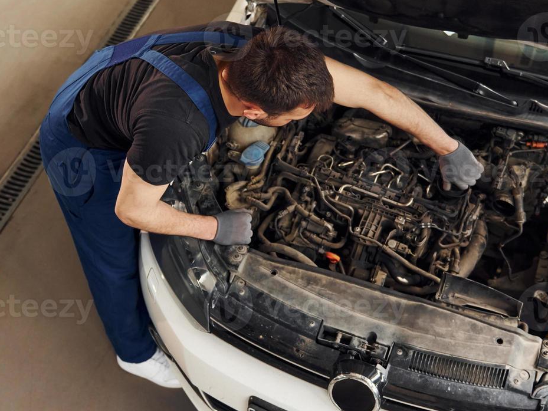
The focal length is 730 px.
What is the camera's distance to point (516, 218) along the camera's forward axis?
2552mm

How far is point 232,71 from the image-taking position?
2027mm

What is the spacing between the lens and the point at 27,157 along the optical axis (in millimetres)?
3678

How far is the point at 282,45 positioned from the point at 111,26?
245cm

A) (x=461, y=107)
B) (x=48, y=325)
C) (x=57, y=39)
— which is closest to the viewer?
(x=461, y=107)

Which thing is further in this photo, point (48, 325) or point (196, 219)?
point (48, 325)

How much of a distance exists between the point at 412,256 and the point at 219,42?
958 millimetres

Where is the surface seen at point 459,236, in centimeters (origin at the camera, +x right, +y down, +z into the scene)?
(63, 11, 247)

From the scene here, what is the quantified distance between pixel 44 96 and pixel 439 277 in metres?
2.46

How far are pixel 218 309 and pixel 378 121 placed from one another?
0.96 metres

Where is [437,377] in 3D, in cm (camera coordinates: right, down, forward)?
(47, 50, 210)

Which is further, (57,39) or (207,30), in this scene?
(57,39)

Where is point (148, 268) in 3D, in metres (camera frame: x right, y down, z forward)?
(-0.43, 0.21, 2.48)

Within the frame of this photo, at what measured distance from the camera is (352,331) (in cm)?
219

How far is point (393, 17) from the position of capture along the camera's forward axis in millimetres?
2552

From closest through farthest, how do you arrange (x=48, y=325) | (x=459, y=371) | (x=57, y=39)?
(x=459, y=371), (x=48, y=325), (x=57, y=39)

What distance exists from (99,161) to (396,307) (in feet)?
3.56

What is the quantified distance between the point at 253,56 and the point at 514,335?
1114mm

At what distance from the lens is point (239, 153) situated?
266 centimetres

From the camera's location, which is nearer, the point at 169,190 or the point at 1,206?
the point at 169,190

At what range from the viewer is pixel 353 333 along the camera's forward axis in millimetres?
2180

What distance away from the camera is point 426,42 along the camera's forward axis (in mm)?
2644

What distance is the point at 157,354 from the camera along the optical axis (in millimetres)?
2955
